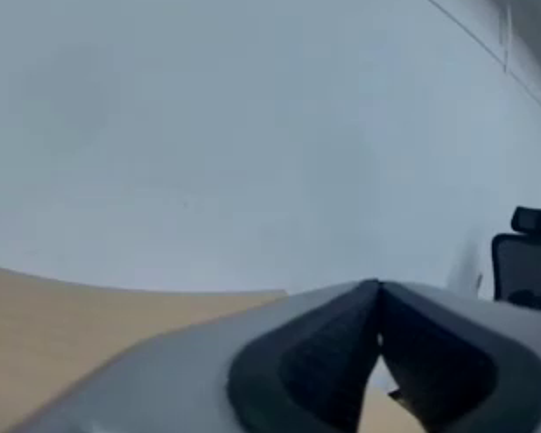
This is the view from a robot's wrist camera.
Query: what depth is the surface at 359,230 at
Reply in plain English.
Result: The surface at 359,230 sits 112.2 cm from the camera.
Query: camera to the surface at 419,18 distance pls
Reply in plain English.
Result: The distance from the camera to the surface at 419,18 is 101.1 cm.
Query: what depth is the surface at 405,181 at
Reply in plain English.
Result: From where the picture was taken, the surface at 405,181 is about 116.6 cm away.
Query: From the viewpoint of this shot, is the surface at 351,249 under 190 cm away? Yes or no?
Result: yes
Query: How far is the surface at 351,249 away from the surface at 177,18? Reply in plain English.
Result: The distance of the surface at 351,249 from the surface at 177,18 is about 109.0 cm.
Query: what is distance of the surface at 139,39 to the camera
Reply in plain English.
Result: The distance between the lens and the surface at 139,39 is 71.5 cm.
